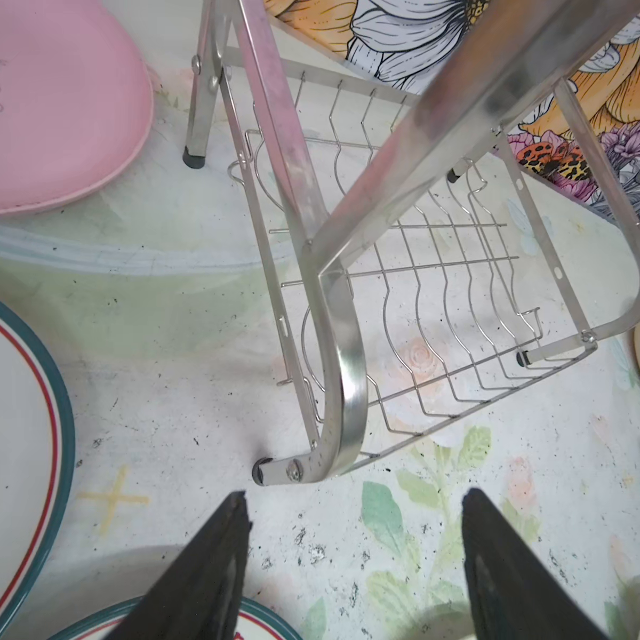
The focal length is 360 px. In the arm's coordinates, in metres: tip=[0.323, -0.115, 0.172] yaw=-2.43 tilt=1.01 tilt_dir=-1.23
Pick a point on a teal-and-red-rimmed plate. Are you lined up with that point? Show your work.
Teal-and-red-rimmed plate: pixel (254, 614)
Spot straight below the gripper: (225, 503)
Gap right in the picture ~ 0.017 m
Gap up in the picture ~ -0.049 m
Picture right, in the arm's axes = (cos(yaw), sin(yaw)) = (cos(-2.43), sin(-2.43)) = (-0.757, -0.653)
Picture up, in the arm's axes = (-sin(yaw), cos(yaw)) = (0.653, -0.757)
Move = gap right * picture right + gap up * picture up = 0.017 * (-0.757, -0.653) + (-0.049) * (0.653, -0.757) = (-0.045, 0.026) m
New position = tip + move = (0.323, -0.115) + (-0.045, 0.026) = (0.278, -0.089) m
Length of the move = sqrt((-0.045)**2 + 0.026**2) = 0.052 m
Lined up (within 0.02 m)? 0.052 >= 0.02, so no
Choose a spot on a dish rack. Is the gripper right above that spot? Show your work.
Dish rack: pixel (407, 292)
Spot straight below the gripper: (225, 503)
Gap right in the picture ~ 0.148 m
Gap up in the picture ~ 0.171 m
Picture right, in the arm's axes = (cos(yaw), sin(yaw)) = (cos(-2.43), sin(-2.43)) = (-0.757, -0.653)
Picture up, in the arm's axes = (-sin(yaw), cos(yaw)) = (0.653, -0.757)
Move = gap right * picture right + gap up * picture up = 0.148 * (-0.757, -0.653) + 0.171 * (0.653, -0.757) = (0.000, -0.226) m
New position = tip + move = (0.323, -0.115) + (0.000, -0.226) = (0.323, -0.341) m
Length of the move = sqrt(0.000**2 + (-0.226)**2) = 0.226 m
Lined up (within 0.02 m)? 0.226 >= 0.02, so no
